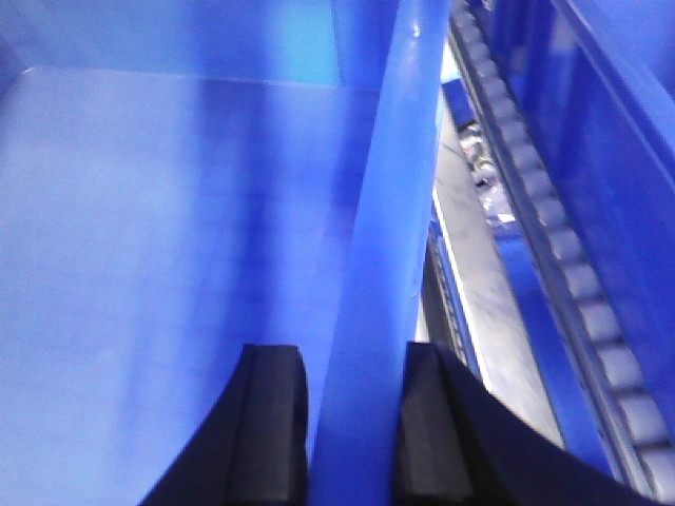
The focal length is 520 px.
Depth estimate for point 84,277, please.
0.304 m
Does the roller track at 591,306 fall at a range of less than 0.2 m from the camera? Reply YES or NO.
NO
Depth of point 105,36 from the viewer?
0.347 m
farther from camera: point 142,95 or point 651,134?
Point 142,95
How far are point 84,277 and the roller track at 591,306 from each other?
0.339 m
